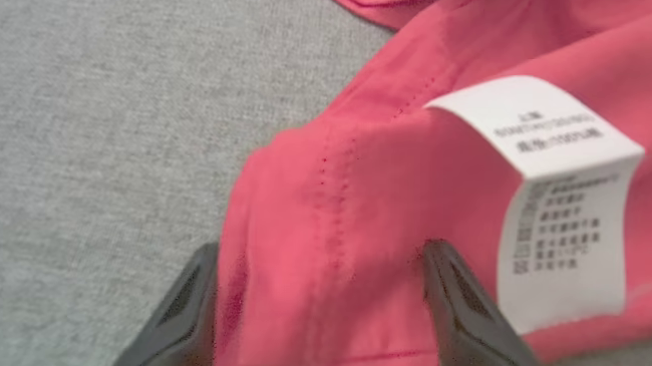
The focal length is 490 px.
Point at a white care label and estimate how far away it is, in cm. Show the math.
Location: (562, 274)
Edge pixels: (516, 76), (603, 314)
Apparent span = √((603 − 516)² + (314 − 76)²) = 253 px
Actual span ≈ 5.2 cm
Depth = focal length × actual span / apparent span = 490 × 5.2 / 253 = 10.1 cm
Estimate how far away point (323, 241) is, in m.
0.09
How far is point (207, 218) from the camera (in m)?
0.10
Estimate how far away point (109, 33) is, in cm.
13.6
